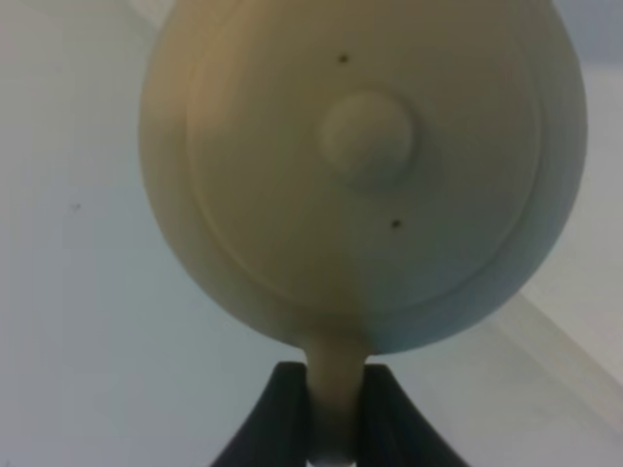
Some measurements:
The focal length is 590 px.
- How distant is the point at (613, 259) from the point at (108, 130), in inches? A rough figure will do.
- Approx. 9 inches
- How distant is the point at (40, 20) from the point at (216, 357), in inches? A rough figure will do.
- Approx. 7 inches
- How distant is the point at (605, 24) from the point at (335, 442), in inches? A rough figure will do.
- Approx. 7 inches
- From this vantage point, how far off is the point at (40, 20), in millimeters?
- Approx. 230 millimeters
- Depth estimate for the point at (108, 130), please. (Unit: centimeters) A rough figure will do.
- Approx. 25 centimeters
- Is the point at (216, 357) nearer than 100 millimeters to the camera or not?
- No
